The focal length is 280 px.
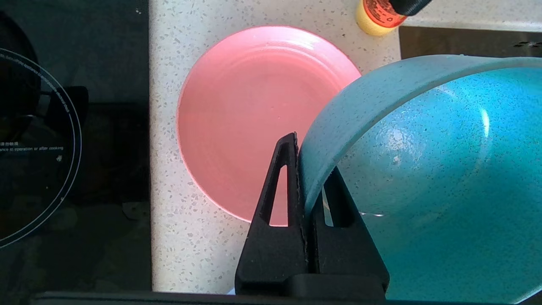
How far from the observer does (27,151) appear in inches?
10.14

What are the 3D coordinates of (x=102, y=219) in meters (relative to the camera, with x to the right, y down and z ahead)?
(-0.166, 0.060, 0.263)

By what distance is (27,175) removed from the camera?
256 millimetres

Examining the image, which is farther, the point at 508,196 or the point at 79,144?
the point at 79,144

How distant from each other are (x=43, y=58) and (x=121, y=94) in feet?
0.267

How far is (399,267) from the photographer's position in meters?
0.154

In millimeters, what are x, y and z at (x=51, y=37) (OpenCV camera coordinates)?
(-222, -120, 270)

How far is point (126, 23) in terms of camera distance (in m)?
0.283

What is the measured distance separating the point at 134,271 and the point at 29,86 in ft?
0.680

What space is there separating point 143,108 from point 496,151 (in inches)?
11.35

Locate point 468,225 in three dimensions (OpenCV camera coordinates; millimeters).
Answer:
(108, 37, 150)

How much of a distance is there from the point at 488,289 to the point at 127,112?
0.310 meters

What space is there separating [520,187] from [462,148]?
0.031 metres

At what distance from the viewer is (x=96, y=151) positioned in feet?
0.879

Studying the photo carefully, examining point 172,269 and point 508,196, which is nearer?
point 508,196

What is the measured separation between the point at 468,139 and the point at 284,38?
0.694 feet

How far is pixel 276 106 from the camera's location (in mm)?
301

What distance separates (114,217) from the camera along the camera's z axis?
0.265m

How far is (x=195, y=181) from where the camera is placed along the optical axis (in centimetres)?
25.3

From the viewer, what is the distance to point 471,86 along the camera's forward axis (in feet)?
0.414
